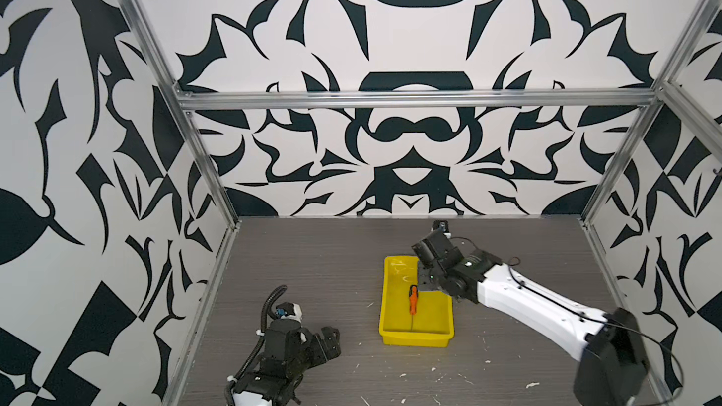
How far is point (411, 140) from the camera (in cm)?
106.8
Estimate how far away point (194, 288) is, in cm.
106.5
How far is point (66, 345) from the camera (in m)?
0.644
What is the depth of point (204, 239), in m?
1.127
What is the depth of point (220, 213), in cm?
122.0
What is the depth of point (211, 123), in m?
1.011
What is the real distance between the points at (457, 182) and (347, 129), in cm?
37.6
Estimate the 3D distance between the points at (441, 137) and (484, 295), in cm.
61.7
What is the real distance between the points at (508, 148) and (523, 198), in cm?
20.2
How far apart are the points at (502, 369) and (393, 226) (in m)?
0.586
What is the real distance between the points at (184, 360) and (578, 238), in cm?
121.5
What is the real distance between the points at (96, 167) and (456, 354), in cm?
86.2
